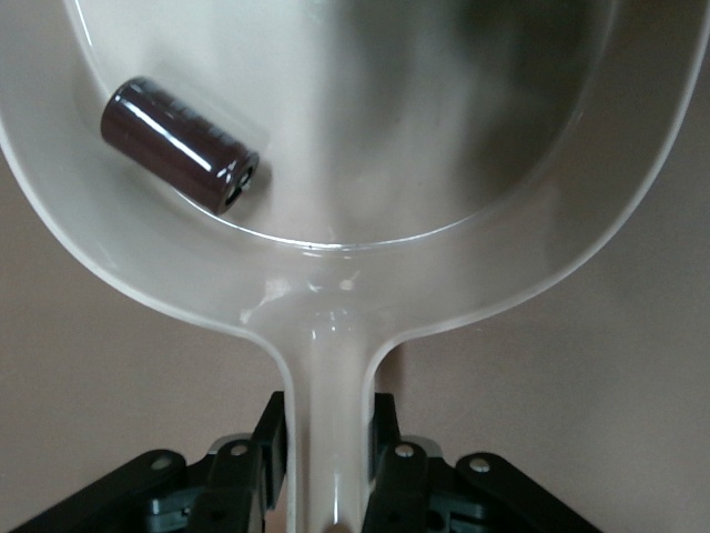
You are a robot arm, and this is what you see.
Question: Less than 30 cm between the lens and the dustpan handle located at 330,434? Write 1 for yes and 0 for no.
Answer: 1

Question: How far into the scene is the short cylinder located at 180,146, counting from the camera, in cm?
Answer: About 15.9 cm.

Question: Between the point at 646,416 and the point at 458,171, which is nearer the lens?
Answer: The point at 458,171.

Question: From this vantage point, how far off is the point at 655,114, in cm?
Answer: About 13.3 cm.

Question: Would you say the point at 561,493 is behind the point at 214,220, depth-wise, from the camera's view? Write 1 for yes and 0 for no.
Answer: 1

